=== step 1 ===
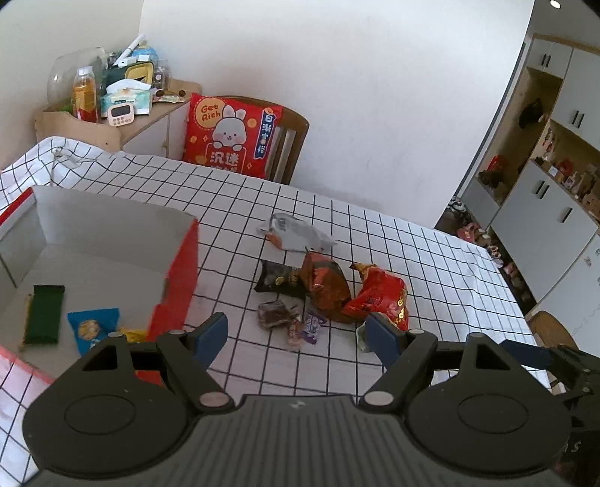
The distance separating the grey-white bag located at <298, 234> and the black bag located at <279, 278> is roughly 112 mm.
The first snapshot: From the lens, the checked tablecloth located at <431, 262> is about 544 mm away.
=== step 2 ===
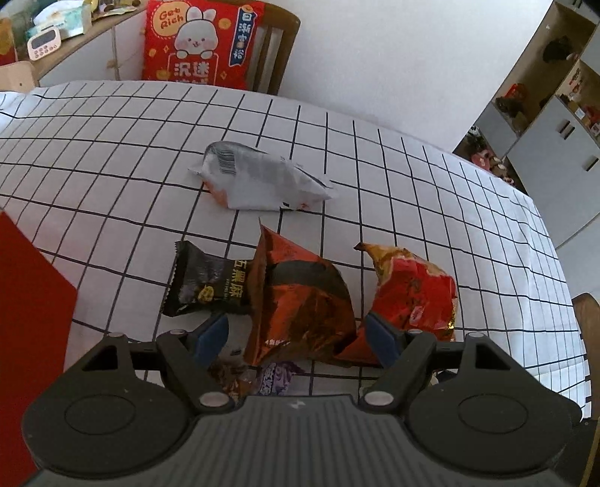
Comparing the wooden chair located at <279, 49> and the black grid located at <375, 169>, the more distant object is the wooden chair.
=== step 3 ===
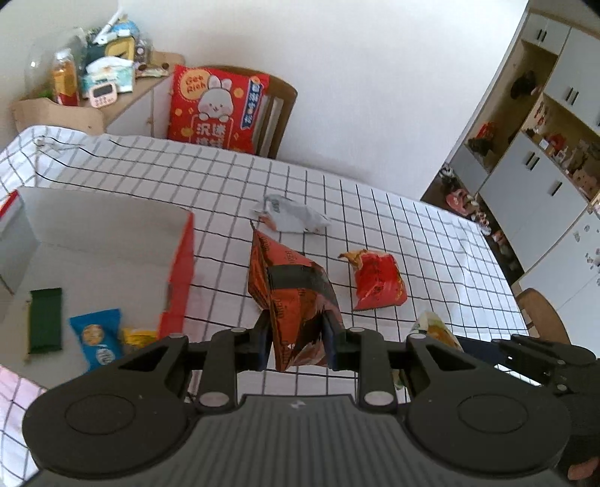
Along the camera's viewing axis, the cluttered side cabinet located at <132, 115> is 624 mm out.
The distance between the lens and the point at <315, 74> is 965 mm.
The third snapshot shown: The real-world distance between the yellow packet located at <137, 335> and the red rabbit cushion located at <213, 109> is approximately 904 mm.
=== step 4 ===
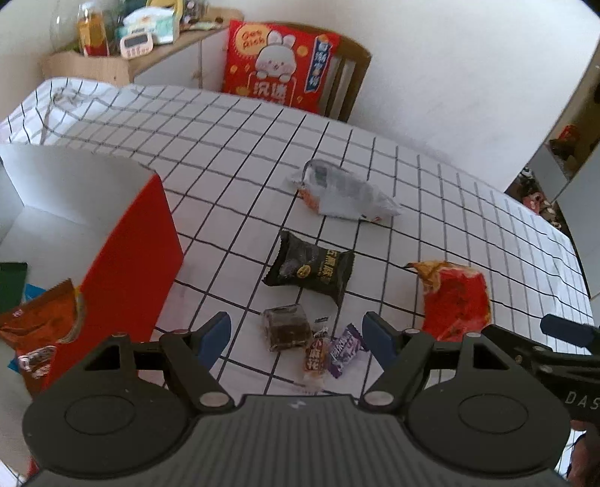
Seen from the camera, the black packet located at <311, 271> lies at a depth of 233 mm.
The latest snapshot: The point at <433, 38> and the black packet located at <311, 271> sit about 968 mm from each other.
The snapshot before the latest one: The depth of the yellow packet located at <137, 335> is 244 mm.
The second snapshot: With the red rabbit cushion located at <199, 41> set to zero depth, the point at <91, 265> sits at -426 mm.
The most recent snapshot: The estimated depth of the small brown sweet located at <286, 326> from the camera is 210 mm.
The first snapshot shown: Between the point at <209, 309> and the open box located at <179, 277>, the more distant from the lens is the point at <209, 309>.
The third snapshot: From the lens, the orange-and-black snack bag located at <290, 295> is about 128 mm away.
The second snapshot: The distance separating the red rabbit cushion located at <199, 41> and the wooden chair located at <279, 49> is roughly 253 mm.
